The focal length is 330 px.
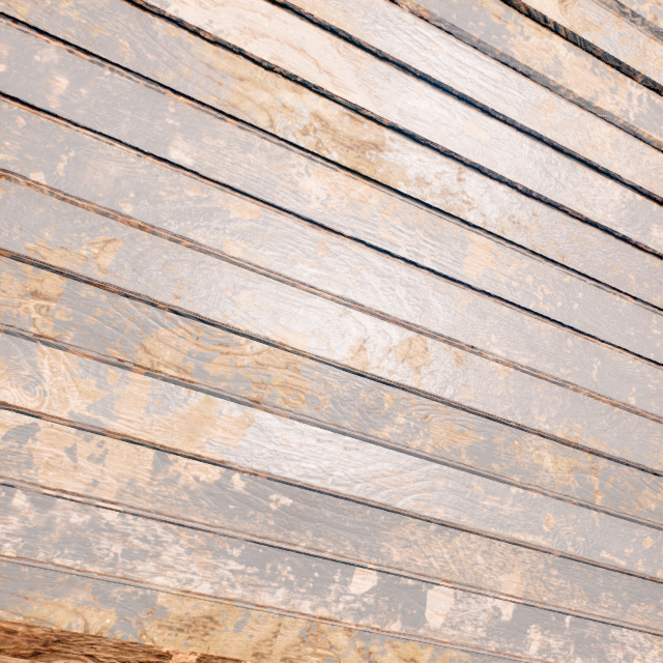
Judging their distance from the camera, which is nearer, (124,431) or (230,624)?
(124,431)

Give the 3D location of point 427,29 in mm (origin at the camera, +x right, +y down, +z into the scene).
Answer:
(346, -1091, 1197)

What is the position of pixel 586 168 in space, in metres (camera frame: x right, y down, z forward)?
(1.02, -0.65, 1.33)

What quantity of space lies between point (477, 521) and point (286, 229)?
1.27 meters

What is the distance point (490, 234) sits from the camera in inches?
48.8

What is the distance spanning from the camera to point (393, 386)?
1.19 m

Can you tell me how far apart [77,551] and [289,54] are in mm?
1716

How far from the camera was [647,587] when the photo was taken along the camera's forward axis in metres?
1.40

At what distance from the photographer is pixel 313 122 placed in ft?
3.68

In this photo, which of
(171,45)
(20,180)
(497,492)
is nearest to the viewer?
(20,180)

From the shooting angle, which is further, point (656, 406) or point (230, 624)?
point (656, 406)

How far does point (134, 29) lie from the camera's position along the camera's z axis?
3.36ft

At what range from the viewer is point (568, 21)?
1283 mm

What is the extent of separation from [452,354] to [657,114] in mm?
1341

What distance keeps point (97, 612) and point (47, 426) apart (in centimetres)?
60

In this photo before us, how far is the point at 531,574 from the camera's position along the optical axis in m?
1.29

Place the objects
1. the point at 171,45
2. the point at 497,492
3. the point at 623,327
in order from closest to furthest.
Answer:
the point at 171,45, the point at 497,492, the point at 623,327

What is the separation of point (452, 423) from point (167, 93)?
1468 mm

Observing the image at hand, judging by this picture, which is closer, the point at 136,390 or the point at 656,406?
the point at 136,390

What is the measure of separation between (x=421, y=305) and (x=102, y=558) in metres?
1.31

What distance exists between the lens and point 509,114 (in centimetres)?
124

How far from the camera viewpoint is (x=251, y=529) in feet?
3.60

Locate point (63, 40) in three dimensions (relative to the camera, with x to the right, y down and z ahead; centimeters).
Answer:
(-79, -86, 98)
